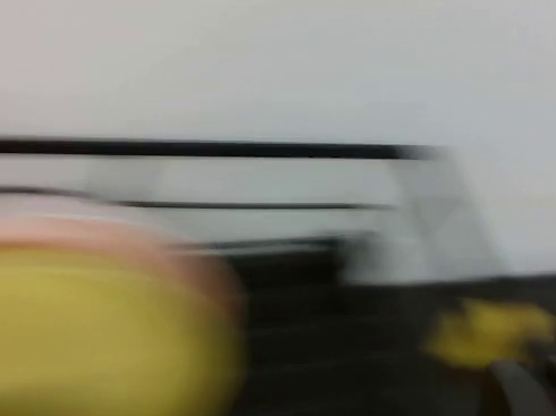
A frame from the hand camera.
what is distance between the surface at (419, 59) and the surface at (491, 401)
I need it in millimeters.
367

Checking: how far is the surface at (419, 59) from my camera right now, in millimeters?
446

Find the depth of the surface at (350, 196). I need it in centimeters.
54.0

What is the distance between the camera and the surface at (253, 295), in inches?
21.2

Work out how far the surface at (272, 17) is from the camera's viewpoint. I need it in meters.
0.387

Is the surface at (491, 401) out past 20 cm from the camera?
nope

